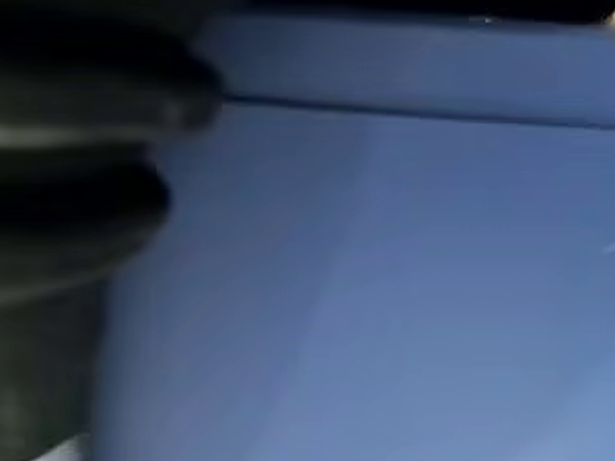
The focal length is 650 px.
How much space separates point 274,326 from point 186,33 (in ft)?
0.135

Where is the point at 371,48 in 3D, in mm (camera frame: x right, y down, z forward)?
(8, -24, 94)

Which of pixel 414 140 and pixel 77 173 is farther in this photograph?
pixel 414 140

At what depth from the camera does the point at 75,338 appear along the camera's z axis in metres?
0.078

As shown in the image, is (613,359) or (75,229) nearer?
(75,229)

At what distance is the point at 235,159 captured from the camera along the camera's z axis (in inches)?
3.74

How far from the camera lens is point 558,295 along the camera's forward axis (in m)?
0.095

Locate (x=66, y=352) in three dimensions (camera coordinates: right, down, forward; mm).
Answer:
(-30, 15, 77)

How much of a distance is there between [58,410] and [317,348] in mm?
38

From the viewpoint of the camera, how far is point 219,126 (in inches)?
3.73

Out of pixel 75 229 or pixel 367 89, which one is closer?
pixel 75 229

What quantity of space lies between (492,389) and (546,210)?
26 mm

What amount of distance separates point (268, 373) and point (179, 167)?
33 mm

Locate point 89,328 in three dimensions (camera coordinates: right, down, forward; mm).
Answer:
(-28, 12, 81)

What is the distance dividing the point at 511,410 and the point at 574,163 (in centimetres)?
3.6

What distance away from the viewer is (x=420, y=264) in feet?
0.310

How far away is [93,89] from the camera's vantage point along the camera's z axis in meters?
0.062

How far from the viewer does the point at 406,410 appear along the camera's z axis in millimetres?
95

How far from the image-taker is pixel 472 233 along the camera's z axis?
94 mm

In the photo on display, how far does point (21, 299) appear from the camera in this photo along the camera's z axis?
6.6 centimetres
